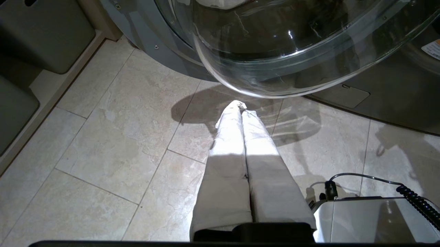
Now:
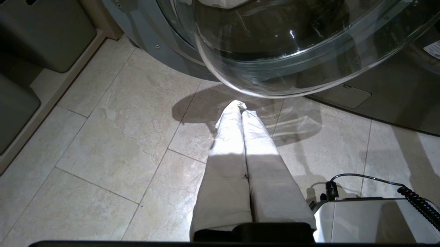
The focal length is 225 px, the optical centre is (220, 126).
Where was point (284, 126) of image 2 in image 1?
[283, 126]
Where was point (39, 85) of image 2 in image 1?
[38, 86]
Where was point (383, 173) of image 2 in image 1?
[382, 173]
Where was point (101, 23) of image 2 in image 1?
[100, 24]
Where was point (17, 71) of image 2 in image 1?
[16, 72]
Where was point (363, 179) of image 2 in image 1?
[362, 179]
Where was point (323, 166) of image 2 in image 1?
[323, 166]
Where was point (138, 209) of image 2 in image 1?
[137, 210]
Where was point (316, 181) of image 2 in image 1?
[315, 181]
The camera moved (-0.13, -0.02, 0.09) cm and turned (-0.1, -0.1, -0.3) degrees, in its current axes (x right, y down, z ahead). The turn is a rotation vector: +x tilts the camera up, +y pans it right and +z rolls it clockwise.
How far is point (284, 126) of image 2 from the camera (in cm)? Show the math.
Match in image 1: (283, 126)
Lens distortion: small
Corrected for the turn = (283, 126) rotated by (0.1, 0.1, 0.3) degrees = (283, 126)
Shift in x = 283 - 284 = -1 px, too small to triangulate
Estimated depth: about 84.0 cm
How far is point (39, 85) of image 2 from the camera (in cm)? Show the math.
Match in image 1: (38, 86)
Lens distortion: small
Corrected for the turn = (38, 86) rotated by (0.1, 0.1, 0.3) degrees = (39, 85)
Shift in x = 39 - 39 = 0 px, too small to triangulate
Estimated depth: about 84.9 cm
